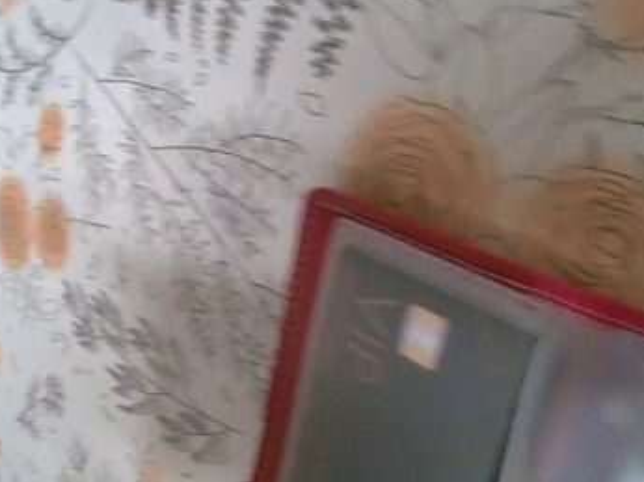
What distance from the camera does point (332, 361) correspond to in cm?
16.0

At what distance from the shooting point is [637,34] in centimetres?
12.0

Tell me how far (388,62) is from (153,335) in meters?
0.12

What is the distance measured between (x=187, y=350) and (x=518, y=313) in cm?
11.8

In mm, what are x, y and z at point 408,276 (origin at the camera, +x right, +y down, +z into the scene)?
(17, 7, 143)

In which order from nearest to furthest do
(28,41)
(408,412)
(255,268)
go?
(408,412) → (255,268) → (28,41)

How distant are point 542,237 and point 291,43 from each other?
8.1 cm

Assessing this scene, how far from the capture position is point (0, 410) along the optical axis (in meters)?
0.33

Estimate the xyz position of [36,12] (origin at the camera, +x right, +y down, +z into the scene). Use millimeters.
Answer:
(-110, -88, 282)

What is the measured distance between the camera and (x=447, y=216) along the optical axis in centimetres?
14.8

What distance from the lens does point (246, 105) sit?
0.629 ft

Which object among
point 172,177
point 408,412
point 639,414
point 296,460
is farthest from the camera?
point 172,177

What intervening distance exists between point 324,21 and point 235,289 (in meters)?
0.07

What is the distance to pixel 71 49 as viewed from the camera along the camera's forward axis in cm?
26.2

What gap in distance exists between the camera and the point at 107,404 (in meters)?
0.26

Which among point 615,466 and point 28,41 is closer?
point 615,466

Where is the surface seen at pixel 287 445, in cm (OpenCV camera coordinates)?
(-0.8, 4.9, 17.3)

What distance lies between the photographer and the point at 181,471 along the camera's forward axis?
0.726ft

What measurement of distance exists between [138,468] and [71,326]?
64mm

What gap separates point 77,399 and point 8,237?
8.6cm

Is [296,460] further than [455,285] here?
Yes

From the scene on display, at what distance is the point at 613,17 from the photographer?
0.12 metres
